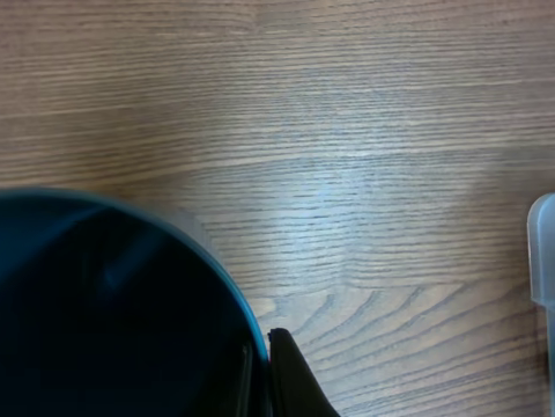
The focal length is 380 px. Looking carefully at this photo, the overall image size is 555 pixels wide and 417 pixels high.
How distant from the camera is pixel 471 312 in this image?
0.26 metres

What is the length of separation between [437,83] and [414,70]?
0.060 feet

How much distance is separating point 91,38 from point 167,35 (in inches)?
1.82

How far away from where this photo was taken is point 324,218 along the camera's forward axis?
249 mm

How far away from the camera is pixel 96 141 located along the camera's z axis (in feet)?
0.76

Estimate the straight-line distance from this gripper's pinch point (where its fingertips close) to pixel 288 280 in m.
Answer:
0.15

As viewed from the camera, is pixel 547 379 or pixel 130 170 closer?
pixel 130 170

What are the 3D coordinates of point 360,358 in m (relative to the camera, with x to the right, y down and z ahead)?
(0.056, 0.101, 0.255)

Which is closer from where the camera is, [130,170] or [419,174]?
[130,170]

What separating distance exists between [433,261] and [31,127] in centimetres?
27.4

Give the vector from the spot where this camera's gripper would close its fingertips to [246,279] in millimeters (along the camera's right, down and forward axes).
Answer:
(-16, 12, 150)

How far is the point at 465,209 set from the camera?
26.0 centimetres

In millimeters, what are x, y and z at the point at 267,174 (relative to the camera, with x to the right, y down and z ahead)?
(-7, -22, 244)

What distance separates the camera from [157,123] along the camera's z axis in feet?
0.77

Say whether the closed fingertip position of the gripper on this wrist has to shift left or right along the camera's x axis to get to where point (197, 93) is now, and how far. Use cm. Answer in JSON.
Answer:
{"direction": "left", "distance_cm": 4.7}

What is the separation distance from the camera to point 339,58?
0.807 feet

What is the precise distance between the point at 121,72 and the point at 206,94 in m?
0.05

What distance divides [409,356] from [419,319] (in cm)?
2.6

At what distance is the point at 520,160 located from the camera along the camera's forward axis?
10.35 inches

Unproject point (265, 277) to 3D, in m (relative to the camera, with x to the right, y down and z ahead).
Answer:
(-0.008, 0.045, 0.246)

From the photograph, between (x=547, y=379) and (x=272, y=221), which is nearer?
(x=272, y=221)

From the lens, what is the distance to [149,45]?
0.23m

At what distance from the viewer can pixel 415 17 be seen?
0.823 ft

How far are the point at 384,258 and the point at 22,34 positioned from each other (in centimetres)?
27.0

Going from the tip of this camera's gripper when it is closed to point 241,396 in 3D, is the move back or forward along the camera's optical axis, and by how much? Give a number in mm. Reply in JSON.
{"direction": "back", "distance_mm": 34}
